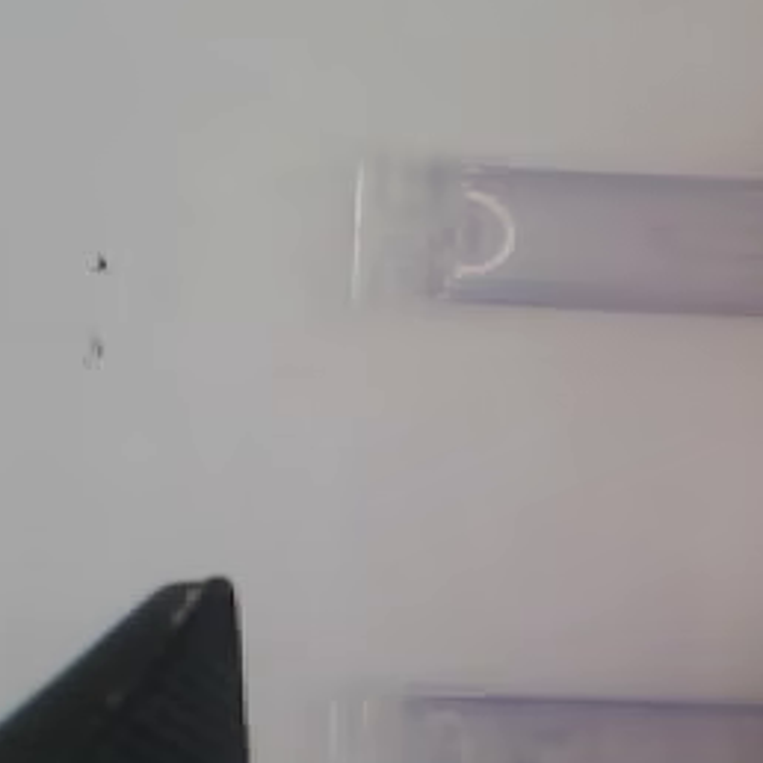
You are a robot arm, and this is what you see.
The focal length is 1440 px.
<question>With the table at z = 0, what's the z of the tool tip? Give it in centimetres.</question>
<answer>I'd estimate 23.2 centimeters.</answer>
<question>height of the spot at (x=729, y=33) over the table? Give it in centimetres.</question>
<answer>Its height is 0.0 centimeters.</answer>
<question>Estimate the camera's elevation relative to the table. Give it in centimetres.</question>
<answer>The camera is at 35.4 centimeters.</answer>
